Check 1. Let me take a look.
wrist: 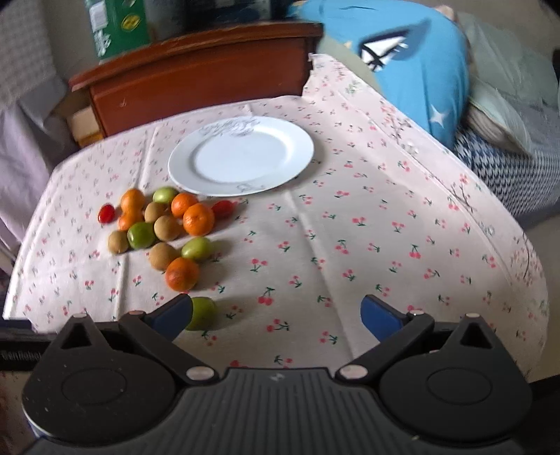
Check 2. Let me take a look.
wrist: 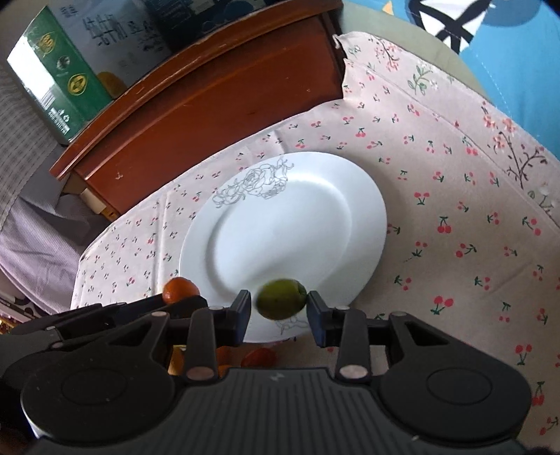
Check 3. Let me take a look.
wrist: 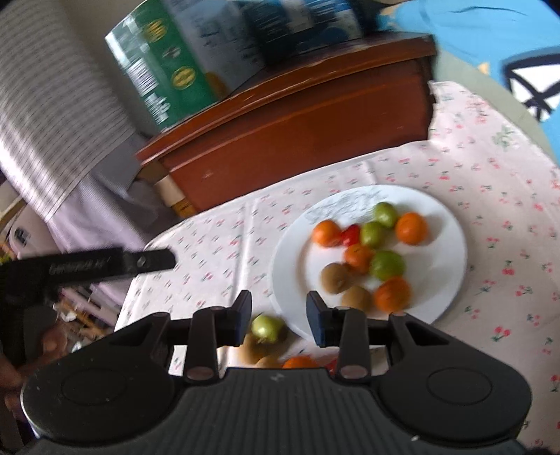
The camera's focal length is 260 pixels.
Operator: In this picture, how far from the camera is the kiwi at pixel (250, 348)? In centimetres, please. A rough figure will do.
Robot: about 22 cm
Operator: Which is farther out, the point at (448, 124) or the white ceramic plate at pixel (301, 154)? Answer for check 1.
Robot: the white ceramic plate at pixel (301, 154)
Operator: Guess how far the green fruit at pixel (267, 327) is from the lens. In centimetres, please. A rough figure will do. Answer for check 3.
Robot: about 23 cm
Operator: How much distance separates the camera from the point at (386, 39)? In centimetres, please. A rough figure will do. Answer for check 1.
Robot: about 23 cm
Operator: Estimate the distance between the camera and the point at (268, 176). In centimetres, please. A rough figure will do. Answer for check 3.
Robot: about 42 cm
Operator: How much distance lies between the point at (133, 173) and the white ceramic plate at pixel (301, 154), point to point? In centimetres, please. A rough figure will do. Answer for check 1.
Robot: about 26 cm
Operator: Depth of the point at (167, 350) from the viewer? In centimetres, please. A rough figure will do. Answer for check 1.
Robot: about 6 cm
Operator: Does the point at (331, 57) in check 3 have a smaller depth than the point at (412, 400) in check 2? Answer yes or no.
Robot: no
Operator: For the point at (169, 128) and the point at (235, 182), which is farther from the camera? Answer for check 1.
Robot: the point at (169, 128)
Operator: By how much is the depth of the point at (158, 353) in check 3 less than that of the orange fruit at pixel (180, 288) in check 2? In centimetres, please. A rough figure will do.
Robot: 11 cm
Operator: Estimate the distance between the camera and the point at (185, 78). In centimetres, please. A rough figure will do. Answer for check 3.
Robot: about 30 cm
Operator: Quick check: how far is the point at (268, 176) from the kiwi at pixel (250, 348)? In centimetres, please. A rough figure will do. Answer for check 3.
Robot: about 28 cm
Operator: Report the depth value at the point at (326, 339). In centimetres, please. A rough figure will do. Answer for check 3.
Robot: about 9 cm
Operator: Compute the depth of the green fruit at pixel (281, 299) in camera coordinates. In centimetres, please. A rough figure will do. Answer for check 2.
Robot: about 14 cm
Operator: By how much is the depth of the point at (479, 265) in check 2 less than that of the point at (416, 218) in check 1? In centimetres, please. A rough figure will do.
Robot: 12 cm
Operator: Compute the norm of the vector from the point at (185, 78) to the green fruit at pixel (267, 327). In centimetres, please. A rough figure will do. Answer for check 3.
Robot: about 33 cm
